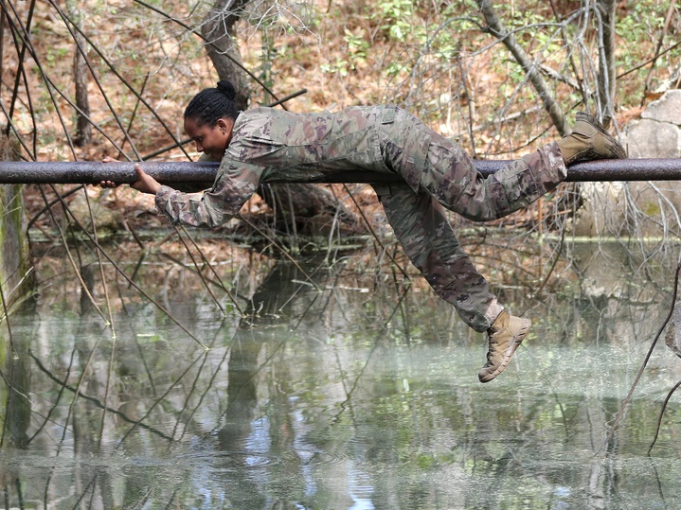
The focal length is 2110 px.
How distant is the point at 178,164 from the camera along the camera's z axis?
8.48 m

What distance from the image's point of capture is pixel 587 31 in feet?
80.1

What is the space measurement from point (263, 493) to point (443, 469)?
84 cm

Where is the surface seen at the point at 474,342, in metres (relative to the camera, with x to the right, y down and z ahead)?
(0.81, 0.53, 12.76)

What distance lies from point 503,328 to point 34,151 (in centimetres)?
552

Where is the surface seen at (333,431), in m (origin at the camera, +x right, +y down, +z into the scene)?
(-0.03, 0.79, 9.42)

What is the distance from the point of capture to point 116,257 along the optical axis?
20.1m

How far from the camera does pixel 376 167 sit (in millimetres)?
8552

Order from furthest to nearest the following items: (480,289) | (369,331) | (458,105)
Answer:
(458,105)
(369,331)
(480,289)

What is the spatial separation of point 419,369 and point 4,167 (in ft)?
12.3

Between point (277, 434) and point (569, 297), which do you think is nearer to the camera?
point (277, 434)

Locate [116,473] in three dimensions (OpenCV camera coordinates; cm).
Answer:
(-89, 87, 841)

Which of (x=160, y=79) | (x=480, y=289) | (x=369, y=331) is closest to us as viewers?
(x=480, y=289)

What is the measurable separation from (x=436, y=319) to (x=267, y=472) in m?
6.01

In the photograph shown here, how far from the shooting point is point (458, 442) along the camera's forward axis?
9009mm

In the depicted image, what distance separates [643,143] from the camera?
1956cm

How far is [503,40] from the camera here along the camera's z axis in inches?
655

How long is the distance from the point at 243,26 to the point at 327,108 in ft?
6.46

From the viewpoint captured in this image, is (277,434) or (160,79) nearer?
(277,434)

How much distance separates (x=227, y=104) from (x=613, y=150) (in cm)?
155

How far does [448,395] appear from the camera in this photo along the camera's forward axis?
10.5 metres

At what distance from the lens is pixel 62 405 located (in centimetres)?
1062
